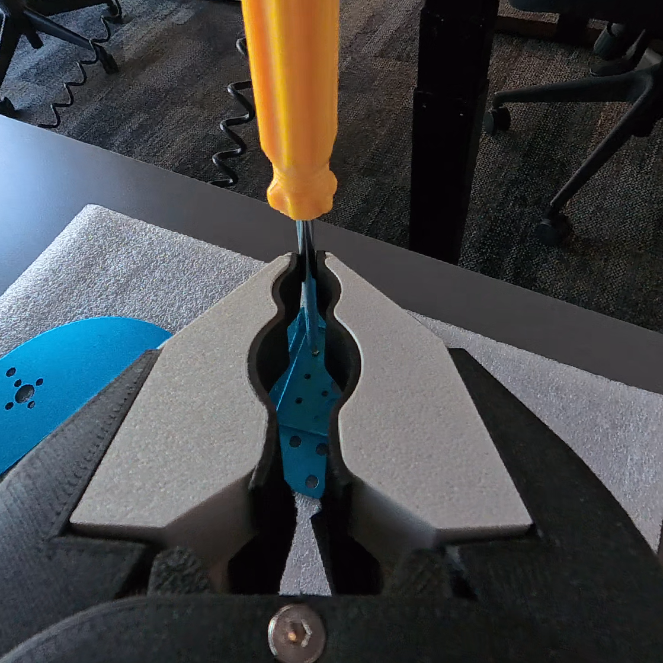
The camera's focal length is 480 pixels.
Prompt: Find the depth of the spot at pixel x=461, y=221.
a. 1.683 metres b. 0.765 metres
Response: b

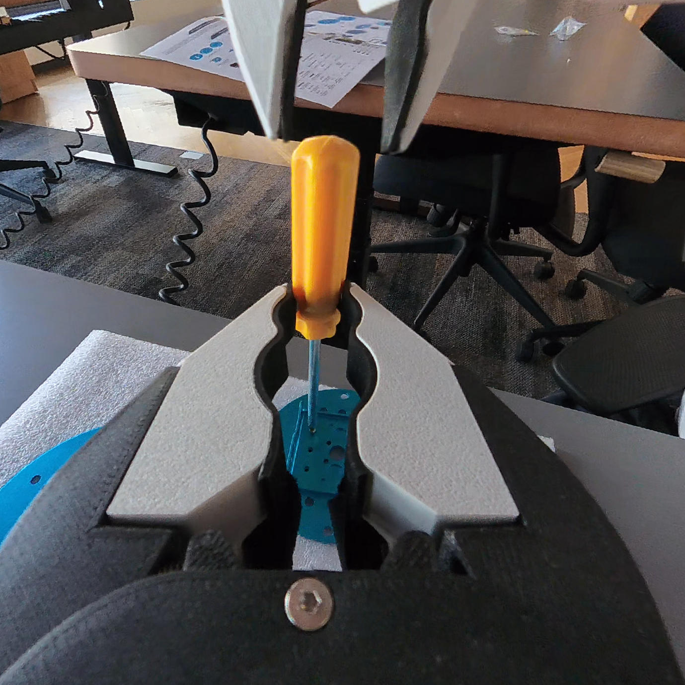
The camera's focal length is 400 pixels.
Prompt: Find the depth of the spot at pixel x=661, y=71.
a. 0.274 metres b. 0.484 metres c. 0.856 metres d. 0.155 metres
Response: b

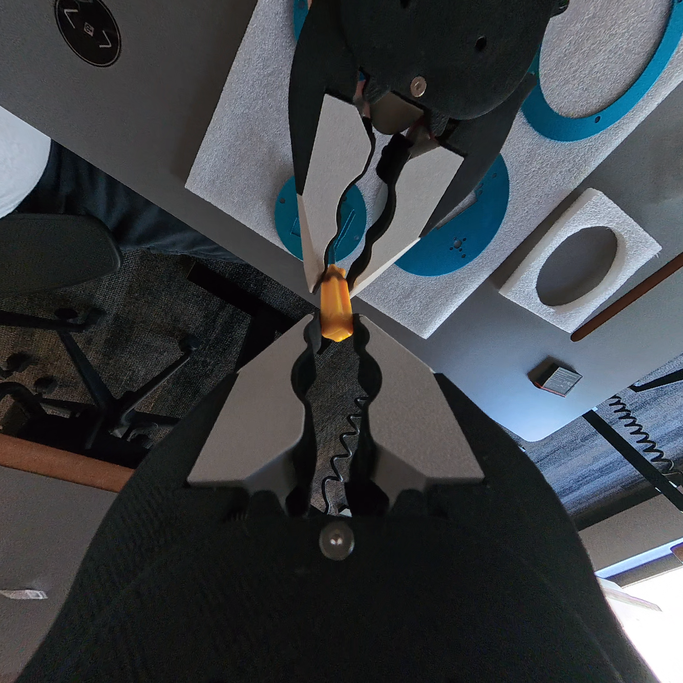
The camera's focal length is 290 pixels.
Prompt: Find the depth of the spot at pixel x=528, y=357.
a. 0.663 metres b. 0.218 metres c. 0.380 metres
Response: c

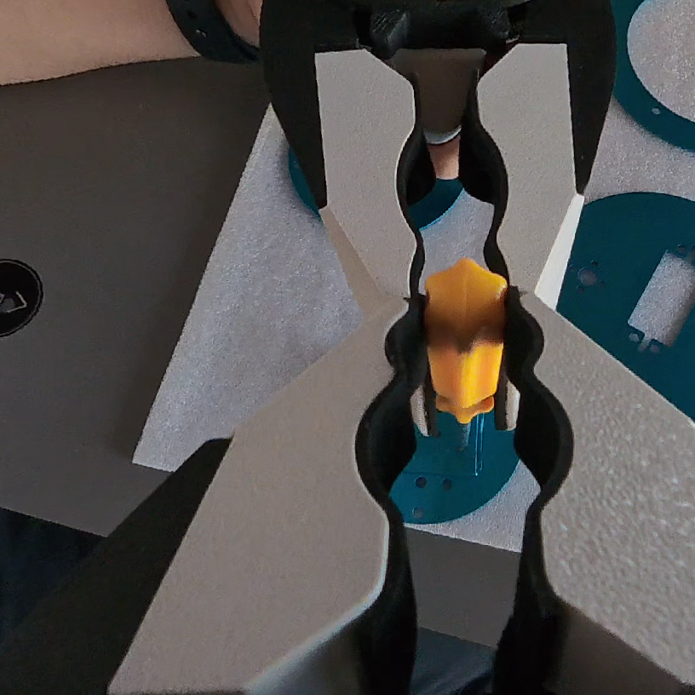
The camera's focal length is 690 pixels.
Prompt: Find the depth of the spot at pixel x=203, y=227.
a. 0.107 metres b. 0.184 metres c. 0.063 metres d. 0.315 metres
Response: d

